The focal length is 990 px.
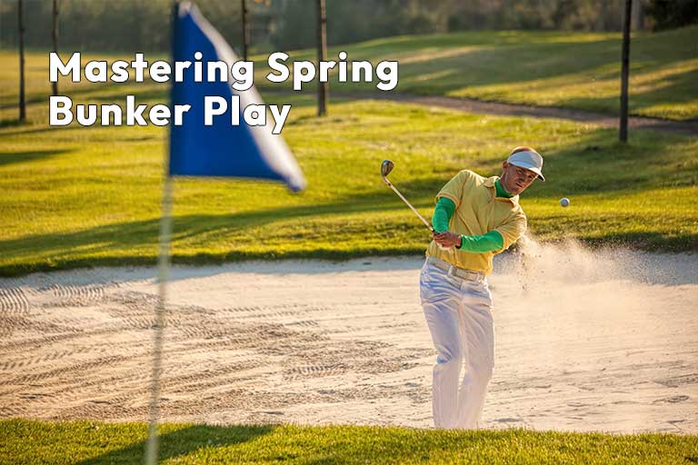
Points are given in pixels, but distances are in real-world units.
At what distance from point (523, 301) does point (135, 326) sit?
5270 millimetres

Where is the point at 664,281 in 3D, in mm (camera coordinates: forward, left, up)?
(14328, -4560, -715)

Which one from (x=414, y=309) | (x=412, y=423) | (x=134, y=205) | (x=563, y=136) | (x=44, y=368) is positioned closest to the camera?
(x=412, y=423)

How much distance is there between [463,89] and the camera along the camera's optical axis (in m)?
47.2

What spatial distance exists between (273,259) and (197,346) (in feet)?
14.8

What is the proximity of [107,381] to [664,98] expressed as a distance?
3108 cm

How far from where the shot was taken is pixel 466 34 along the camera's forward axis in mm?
76625

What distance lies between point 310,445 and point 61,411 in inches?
121

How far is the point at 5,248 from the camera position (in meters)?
17.7

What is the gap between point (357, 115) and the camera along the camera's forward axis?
39.3 metres

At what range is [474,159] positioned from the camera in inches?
1061

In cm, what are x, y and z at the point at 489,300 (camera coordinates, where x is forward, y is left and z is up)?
(841, -119, -57)

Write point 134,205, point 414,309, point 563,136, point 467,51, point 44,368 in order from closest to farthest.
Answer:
point 44,368, point 414,309, point 134,205, point 563,136, point 467,51

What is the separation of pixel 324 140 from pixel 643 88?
15846 millimetres

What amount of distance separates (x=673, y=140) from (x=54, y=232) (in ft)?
56.9

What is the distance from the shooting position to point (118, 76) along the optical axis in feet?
69.1

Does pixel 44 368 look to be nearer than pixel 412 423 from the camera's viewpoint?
No

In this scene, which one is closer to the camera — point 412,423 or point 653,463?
point 653,463

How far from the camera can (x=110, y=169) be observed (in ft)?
86.0

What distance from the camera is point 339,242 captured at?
17.1 metres

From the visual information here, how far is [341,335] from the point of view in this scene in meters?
12.4

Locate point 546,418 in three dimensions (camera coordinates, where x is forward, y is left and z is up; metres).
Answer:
(9.56, -1.90, -1.79)
